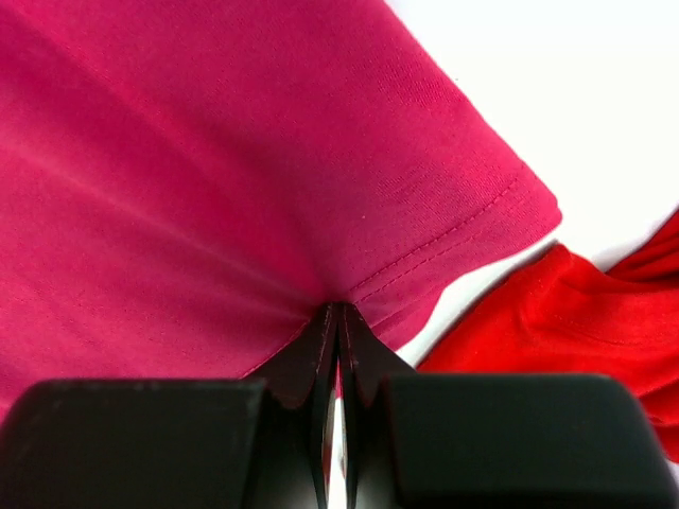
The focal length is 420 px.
Which of the point at 47,144 and the point at 500,492 is at the front, depth-wise?
Answer: point at 500,492
Could you tell me how far apart the point at 613,32 and the point at 132,153 really are? (in inches) Just the number.
Answer: 5.3
Which sits further from the lens, the point at 290,243 or the point at 228,95?
Answer: point at 290,243
What's the z-distance of the point at 613,32 from the camera? (in inches) Just the number.
Answer: 4.6
I'd like to know the distance between the point at 169,80 and the point at 500,492. (in inches) Just the number.
Answer: 3.8
Estimate how far from the lens the point at 169,80 is. (in inches) Just the number.
Answer: 3.6
camera to the point at 132,153 distance pls
(in inches) Just the number.
Answer: 3.9
